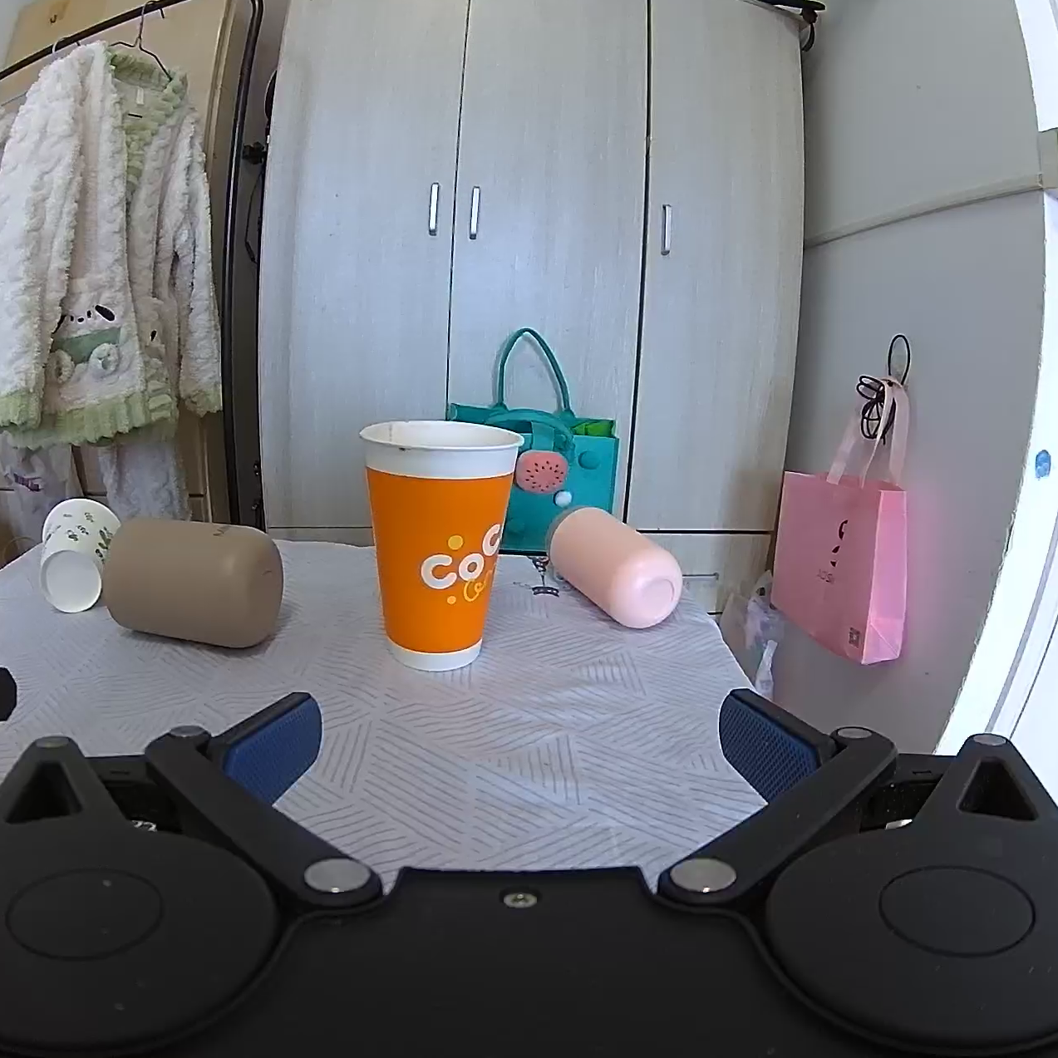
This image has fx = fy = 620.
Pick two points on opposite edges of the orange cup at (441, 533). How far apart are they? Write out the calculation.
True size: about 15.1 cm
Opposite edges: (441, 420), (441, 670)
Size in the image = 670 - 420 = 250 px
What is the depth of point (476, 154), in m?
0.945
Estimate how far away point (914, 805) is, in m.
0.076
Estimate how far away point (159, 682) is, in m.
0.314
